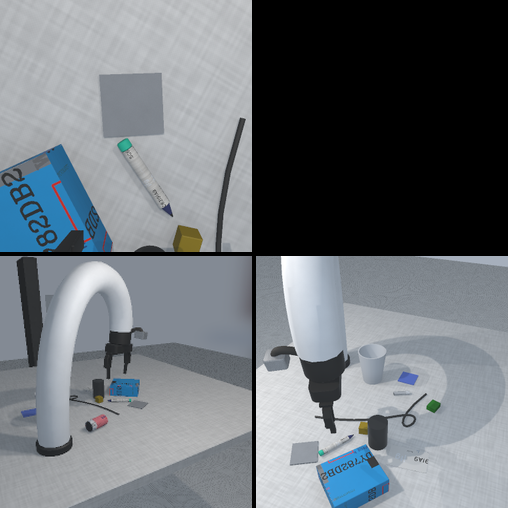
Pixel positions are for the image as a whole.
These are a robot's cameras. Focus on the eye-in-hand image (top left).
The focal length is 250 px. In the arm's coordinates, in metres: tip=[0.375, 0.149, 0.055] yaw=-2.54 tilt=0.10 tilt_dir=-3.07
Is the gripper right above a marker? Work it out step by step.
Marker: at (145, 175)
Spot straight below the gripper: (157, 183)
Error right in the picture ≈ -0.011 m
Error up in the picture ≈ 0.010 m
Picture right, in the arm's axes = (cos(yaw), sin(yaw)) = (cos(-2.54), sin(-2.54)) = (-0.824, -0.566)
Picture up, in the arm's axes = (-sin(yaw), cos(yaw)) = (0.566, -0.824)
Move = error right × picture right + error up × picture up = -0.011 × (-0.824, -0.566) + 0.010 × (0.566, -0.824) = (0.015, -0.002) m
New position = tip + move = (0.375, 0.149) + (0.015, -0.002) = (0.390, 0.147) m
Distance to move = √(0.015² + (-0.002)²) = 0.015 m
Lined up (within 0.02 m)? 0.015 < 0.02, so yes
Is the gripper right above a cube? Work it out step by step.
Cube: at (187, 239)
Spot straight below the gripper: (157, 183)
Error right in the picture ≈ 0.027 m
Error up in the picture ≈ -0.051 m
Picture right, in the arm's axes = (cos(yaw), sin(yaw)) = (cos(-2.54), sin(-2.54)) = (-0.824, -0.566)
Picture up, in the arm's axes = (-sin(yaw), cos(yaw)) = (0.566, -0.824)
Move = error right × picture right + error up × picture up = 0.027 × (-0.824, -0.566) + (-0.051) × (0.566, -0.824) = (-0.051, 0.027) m
New position = tip + move = (0.375, 0.149) + (-0.051, 0.027) = (0.324, 0.176) m
Distance to move = √((-0.051)² + 0.027²) = 0.058 m
Lined up (within 0.02 m)? 0.058 ≥ 0.02, so no
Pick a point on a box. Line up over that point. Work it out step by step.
Box: at (23, 209)
Spot straight below the gripper: (157, 183)
Error right in the picture ≈ -0.106 m
Error up in the picture ≈ -0.005 m
Picture right, in the arm's axes = (cos(yaw), sin(yaw)) = (cos(-2.54), sin(-2.54)) = (-0.824, -0.566)
Picture up, in the arm's axes = (-sin(yaw), cos(yaw)) = (0.566, -0.824)
Move = error right × picture right + error up × picture up = -0.106 × (-0.824, -0.566) + (-0.005) × (0.566, -0.824) = (0.085, 0.064) m
New position = tip + move = (0.375, 0.149) + (0.085, 0.064) = (0.460, 0.213) m
Distance to move = √(0.085² + 0.064²) = 0.106 m
Lined up before the move (within 0.02 m)? 0.106 ≥ 0.02, so no
